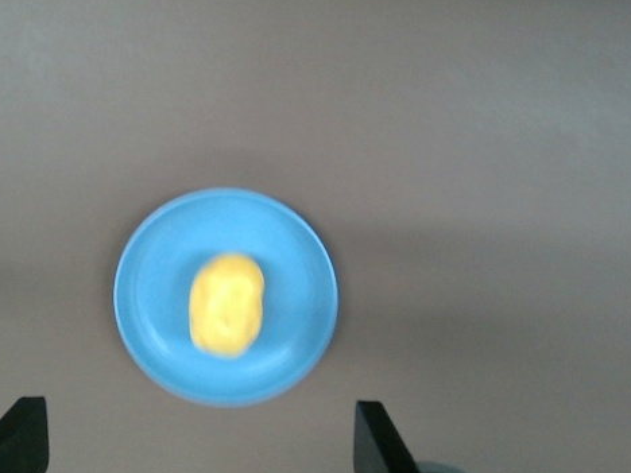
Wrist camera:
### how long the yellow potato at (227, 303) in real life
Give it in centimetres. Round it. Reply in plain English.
The actual length of the yellow potato at (227, 303) is close to 9 centimetres.

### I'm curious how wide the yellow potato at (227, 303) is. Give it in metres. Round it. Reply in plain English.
The span of the yellow potato at (227, 303) from edge to edge is 0.06 metres.

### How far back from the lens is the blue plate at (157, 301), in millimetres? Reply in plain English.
The blue plate at (157, 301) sits 479 millimetres from the camera.

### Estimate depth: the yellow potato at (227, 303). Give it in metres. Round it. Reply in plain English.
The distance between the lens and the yellow potato at (227, 303) is 0.43 metres.

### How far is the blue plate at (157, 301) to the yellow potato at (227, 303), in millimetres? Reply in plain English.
The real-world distance between the blue plate at (157, 301) and the yellow potato at (227, 303) is approximately 80 millimetres.

